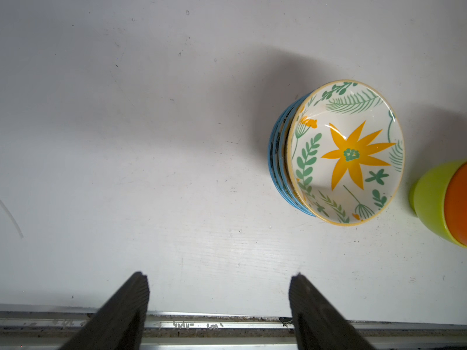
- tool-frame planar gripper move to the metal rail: left 0.6 cm, then down 20.5 cm
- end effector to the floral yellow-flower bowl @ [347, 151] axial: 14.3 cm
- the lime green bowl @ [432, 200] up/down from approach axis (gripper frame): down 5.9 cm
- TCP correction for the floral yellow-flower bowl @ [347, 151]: right 14.1 cm, then up 0.7 cm
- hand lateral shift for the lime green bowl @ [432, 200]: right 27.5 cm
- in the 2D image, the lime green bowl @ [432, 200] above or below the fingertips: above
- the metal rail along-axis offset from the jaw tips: 8.4 cm
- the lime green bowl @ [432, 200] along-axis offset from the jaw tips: 14.9 cm
